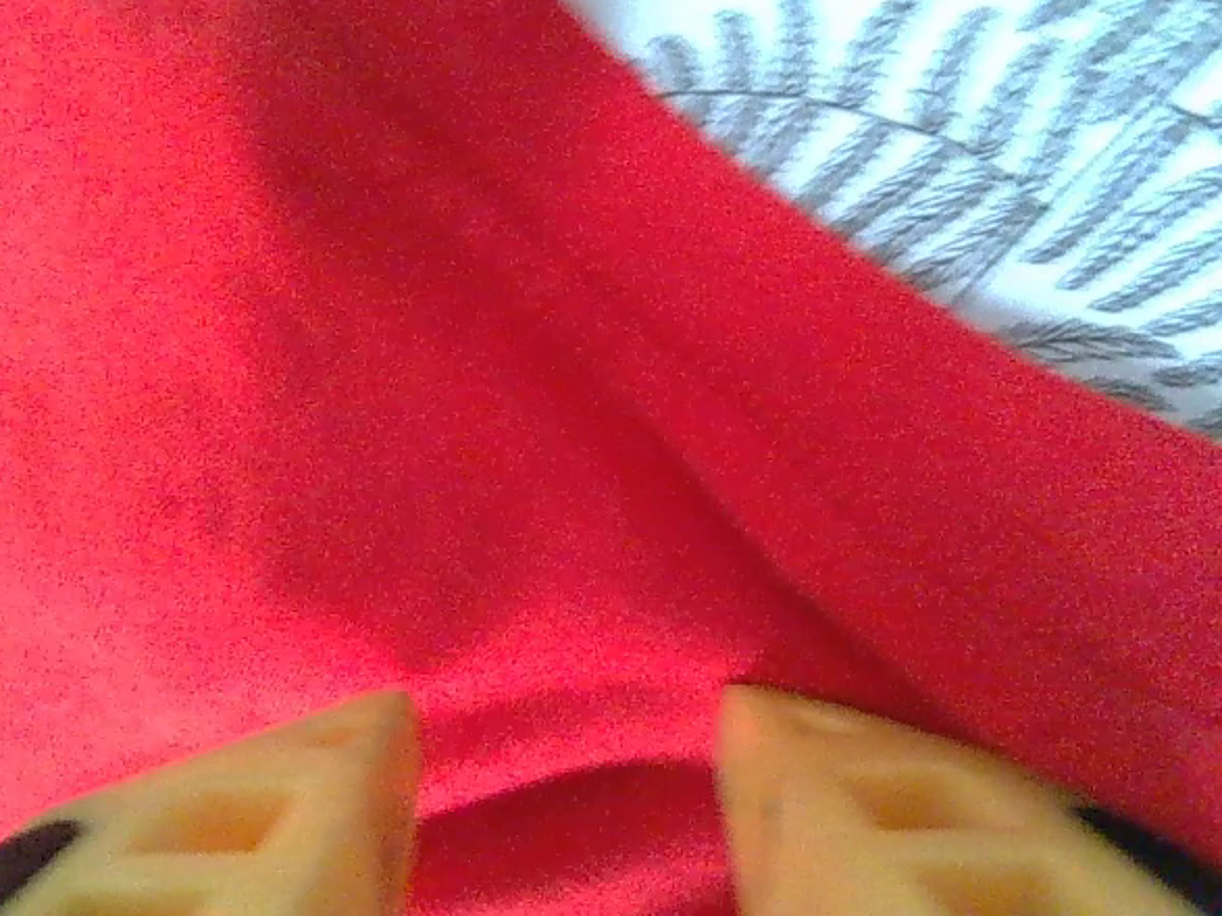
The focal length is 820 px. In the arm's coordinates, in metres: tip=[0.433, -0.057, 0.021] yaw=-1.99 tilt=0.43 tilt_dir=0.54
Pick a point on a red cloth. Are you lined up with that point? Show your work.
Red cloth: pixel (344, 344)
Going straight down, the gripper lands at: (583, 707)
Gap right in the image ~ -0.030 m
Gap up in the image ~ 0.043 m
Image right, in the arm's axes = (cos(yaw), sin(yaw)) = (cos(-1.99), sin(-1.99)) = (-0.407, -0.913)
Image up, in the arm's axes = (-sin(yaw), cos(yaw)) = (0.913, -0.407)
Move = gap right * image right + gap up * image up = -0.030 * (-0.407, -0.913) + 0.043 * (0.913, -0.407) = (0.051, 0.010) m
Goal = tip + move = (0.433, -0.057) + (0.051, 0.010) = (0.484, -0.047) m
Length of the move = sqrt(0.051**2 + 0.010**2) = 0.052 m
Lined up (within 0.02 m)? 0.052 >= 0.02, so no
